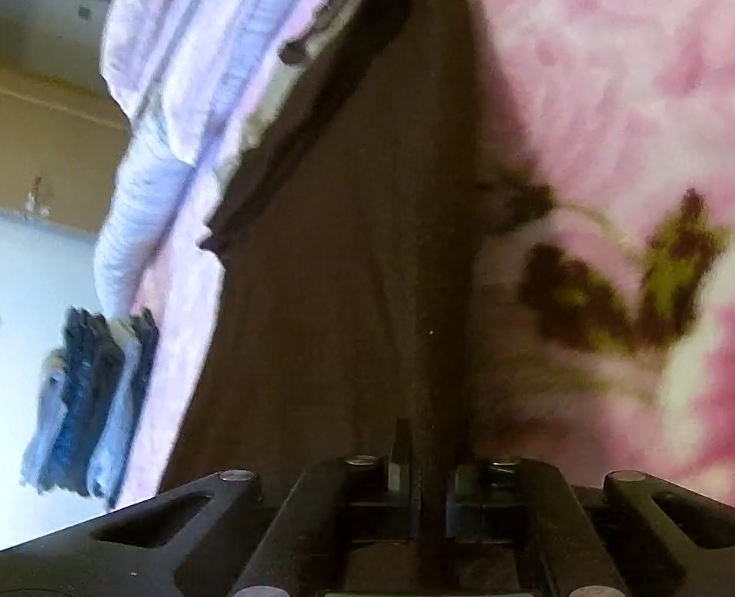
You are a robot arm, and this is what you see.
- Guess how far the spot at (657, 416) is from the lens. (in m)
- 0.11 metres
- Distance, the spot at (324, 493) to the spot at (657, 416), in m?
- 0.07 metres
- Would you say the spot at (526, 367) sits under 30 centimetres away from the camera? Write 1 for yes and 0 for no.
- 1
